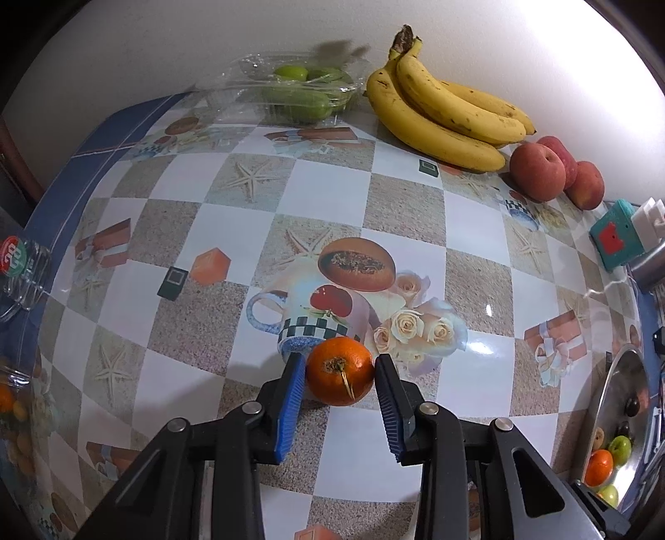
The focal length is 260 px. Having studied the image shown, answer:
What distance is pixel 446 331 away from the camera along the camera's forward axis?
0.160 m

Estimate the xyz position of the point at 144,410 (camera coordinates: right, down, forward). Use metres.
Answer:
(-0.132, 0.081, 0.124)

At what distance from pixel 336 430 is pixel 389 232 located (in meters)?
0.140

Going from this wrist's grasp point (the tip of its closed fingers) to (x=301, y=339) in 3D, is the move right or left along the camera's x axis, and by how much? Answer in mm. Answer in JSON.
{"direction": "left", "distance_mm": 21}

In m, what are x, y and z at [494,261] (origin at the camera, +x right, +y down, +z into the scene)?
(0.132, -0.026, 0.183)

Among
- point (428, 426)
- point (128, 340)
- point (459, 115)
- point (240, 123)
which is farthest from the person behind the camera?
point (240, 123)

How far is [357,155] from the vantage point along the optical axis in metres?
0.213

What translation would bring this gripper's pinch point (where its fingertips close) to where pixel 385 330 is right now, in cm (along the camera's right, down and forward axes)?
(3.1, -1.1, 2.8)

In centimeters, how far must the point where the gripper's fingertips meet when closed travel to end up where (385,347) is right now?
3.9

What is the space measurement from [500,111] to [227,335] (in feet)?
1.158

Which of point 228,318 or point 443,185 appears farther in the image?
point 443,185

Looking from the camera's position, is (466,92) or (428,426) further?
(466,92)

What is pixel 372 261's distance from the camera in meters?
0.175

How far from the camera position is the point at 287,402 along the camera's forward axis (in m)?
0.081

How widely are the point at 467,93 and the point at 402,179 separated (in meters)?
0.151

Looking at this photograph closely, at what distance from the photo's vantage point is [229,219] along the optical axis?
0.179 meters

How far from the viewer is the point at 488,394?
0.479 feet

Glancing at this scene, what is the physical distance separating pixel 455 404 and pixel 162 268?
23.0 centimetres

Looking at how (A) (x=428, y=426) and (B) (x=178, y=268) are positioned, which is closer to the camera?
(A) (x=428, y=426)

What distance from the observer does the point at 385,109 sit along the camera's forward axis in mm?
202

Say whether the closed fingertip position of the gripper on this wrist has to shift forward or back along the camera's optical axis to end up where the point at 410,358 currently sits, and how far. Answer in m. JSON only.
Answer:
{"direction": "forward", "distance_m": 0.022}

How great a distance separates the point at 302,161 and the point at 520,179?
24.1 cm

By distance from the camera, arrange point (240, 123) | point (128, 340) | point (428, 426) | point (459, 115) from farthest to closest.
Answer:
point (240, 123) → point (459, 115) → point (128, 340) → point (428, 426)

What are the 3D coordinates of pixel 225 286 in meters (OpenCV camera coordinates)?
(-0.075, -0.004, 0.161)

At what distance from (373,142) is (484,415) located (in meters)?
0.263

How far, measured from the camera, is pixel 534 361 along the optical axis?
0.155 meters

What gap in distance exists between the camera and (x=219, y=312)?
15.4 centimetres
